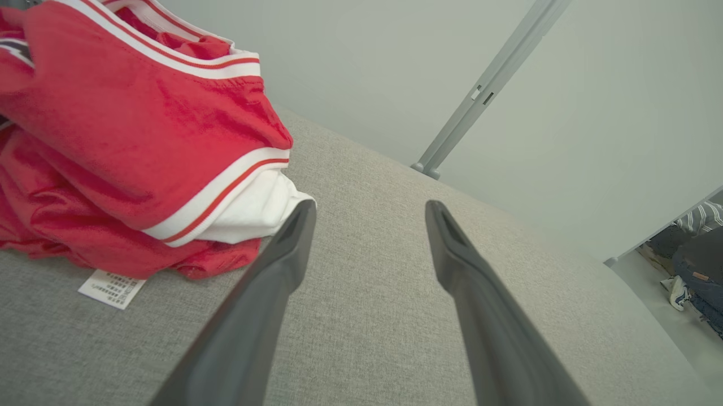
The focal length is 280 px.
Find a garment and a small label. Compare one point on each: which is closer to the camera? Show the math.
Garment: pixel (147, 141), depth ≈ 12.8 cm
Small label: pixel (111, 288), depth ≈ 15.0 cm
Compare the depths: 12.8 < 15.0
Closer to the camera: garment
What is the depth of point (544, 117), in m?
0.742
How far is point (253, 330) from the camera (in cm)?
6.2
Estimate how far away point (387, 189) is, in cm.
35.9
